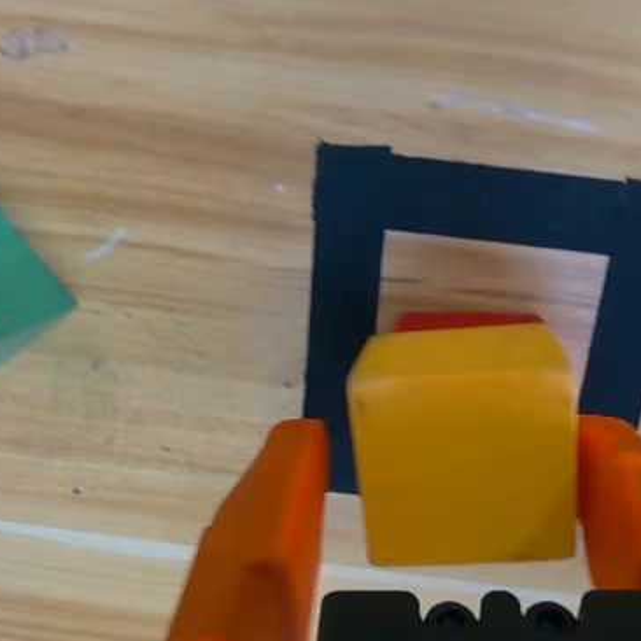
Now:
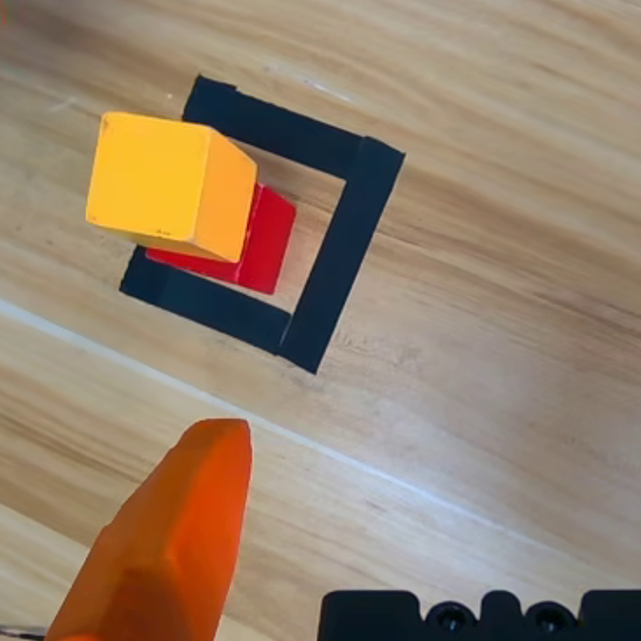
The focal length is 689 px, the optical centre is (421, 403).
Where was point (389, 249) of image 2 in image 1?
out of view
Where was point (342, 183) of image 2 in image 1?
[602, 260]
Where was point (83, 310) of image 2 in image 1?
hidden
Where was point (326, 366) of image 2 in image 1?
hidden
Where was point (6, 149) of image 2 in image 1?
[42, 334]
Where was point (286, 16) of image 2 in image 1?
[445, 3]
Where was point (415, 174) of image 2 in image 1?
out of view
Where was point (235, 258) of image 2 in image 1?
hidden
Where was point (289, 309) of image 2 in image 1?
hidden
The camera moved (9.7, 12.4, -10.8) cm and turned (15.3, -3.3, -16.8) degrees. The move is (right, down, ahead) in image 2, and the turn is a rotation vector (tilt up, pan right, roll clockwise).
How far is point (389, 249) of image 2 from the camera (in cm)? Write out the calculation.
In image 1: out of view, so can't triangulate
Estimated depth ~ 29.5 cm
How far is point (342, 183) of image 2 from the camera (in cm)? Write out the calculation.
In image 1: (602, 260)
Lens distortion: small
Without the rotation = (602, 260) rotated by (-15.3, 3.3, 16.8) degrees = (650, 507)
Parallax in y = 507 - 183 = 324 px
Pixels from centre = 507 - 403 = 104 px
Depth = (focal length * move down - pixels from centre * move ahead) / parallax = (689 * 12.4 - 104 * (-10.8)) / 324 = (8543.6 - (-1123.2)) / 324 = 9666.8 / 324 = 29.8 cm
